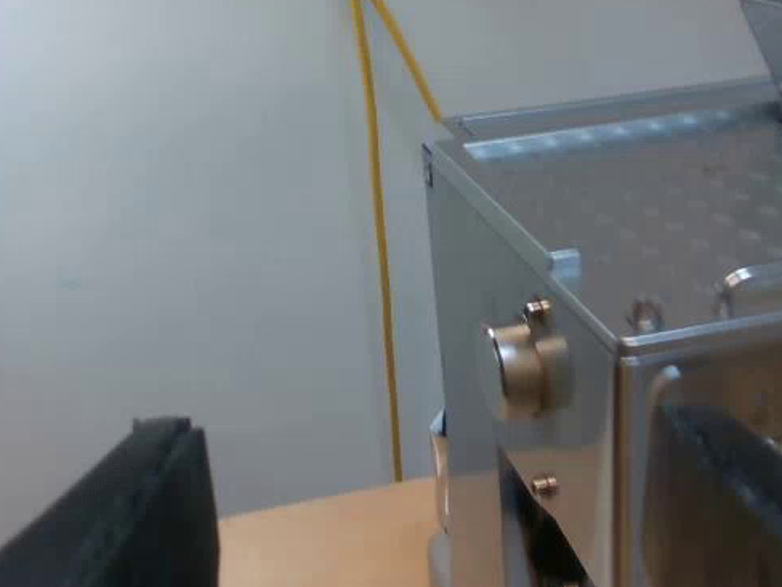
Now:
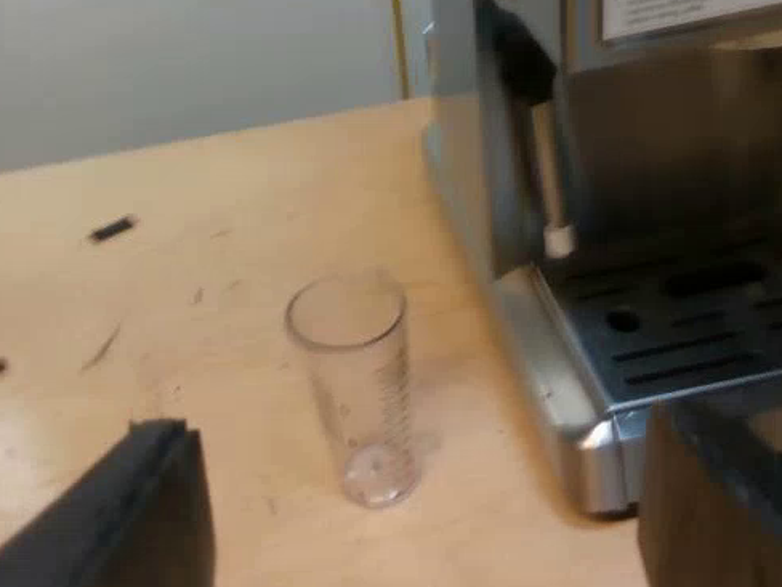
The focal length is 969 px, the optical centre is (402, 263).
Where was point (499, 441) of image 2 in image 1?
out of view
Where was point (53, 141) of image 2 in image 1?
[28, 483]
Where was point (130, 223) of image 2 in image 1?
out of view
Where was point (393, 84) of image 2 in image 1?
[385, 423]
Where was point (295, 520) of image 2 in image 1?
out of view
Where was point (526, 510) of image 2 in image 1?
out of view
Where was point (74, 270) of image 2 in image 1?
out of view
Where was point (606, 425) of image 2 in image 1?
out of view
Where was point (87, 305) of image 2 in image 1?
out of view
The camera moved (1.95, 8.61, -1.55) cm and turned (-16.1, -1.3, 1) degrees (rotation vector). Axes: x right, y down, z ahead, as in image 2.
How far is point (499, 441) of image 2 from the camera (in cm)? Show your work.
Match in image 1: out of view, so can't triangulate
Depth ≈ 49.8 cm
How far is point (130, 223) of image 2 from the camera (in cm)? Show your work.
Match in image 1: out of view, so can't triangulate
Depth ≈ 69.3 cm
